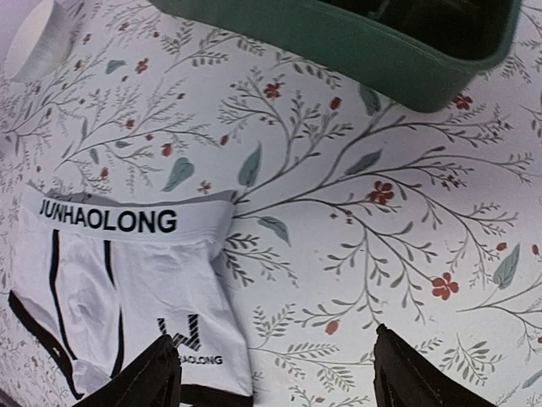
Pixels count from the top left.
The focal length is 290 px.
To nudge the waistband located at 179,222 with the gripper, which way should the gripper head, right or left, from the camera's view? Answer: left
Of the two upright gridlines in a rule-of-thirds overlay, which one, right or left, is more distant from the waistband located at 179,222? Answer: right
